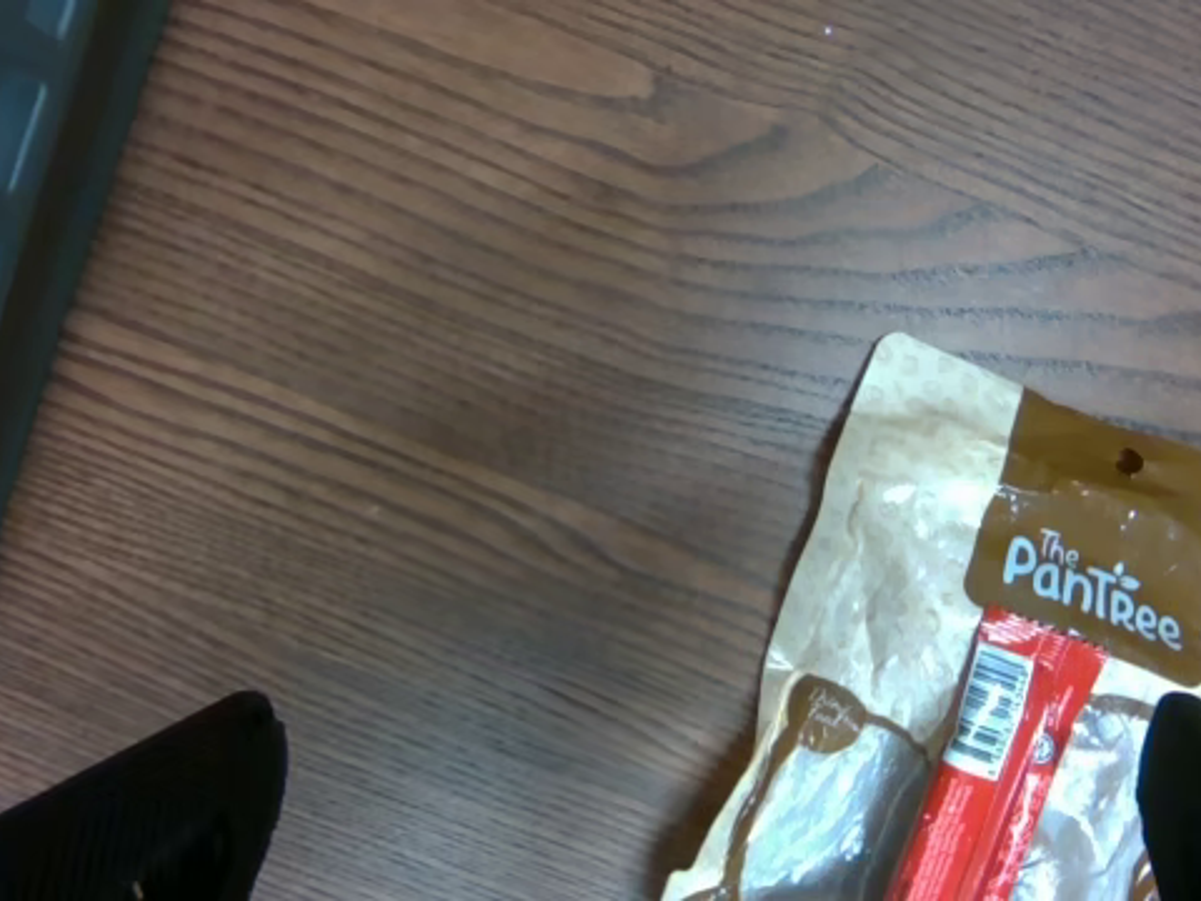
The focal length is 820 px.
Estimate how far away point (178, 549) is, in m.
0.24
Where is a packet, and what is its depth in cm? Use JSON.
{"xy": [1052, 516], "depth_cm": 21.9}
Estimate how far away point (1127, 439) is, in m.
0.23
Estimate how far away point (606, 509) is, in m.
0.24
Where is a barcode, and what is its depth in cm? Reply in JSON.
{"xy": [1002, 671], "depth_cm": 20.9}
